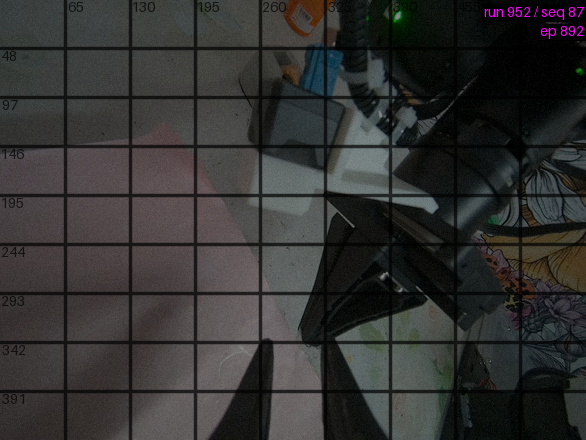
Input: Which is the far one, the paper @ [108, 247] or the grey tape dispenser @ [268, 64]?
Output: the grey tape dispenser
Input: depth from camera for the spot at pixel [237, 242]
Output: around 15.4 cm
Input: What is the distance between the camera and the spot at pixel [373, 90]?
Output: around 10.1 cm
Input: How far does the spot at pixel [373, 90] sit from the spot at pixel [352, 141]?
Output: around 2.6 cm
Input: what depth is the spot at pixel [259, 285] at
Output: around 15.6 cm
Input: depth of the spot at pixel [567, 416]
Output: around 26.5 cm
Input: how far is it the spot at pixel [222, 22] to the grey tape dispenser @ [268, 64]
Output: around 10.7 cm
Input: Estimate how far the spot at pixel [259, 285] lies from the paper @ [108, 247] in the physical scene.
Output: around 8.0 cm
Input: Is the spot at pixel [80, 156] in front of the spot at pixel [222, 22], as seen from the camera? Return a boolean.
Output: true
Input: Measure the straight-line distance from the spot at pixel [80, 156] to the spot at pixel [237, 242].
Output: around 8.7 cm
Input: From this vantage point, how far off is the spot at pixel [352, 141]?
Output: around 9.5 cm
